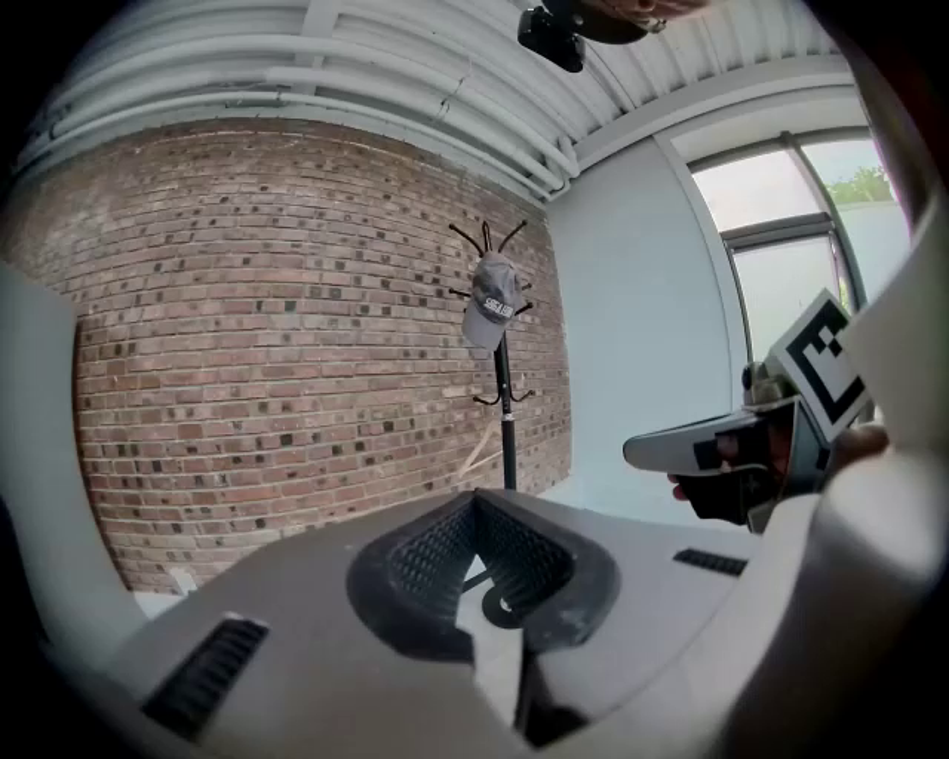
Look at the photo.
Along its longest axis, the cap @ x=496, y=301 measures 25.4 cm.
Width-wise, the cap @ x=496, y=301 comes in at 13.5 cm.
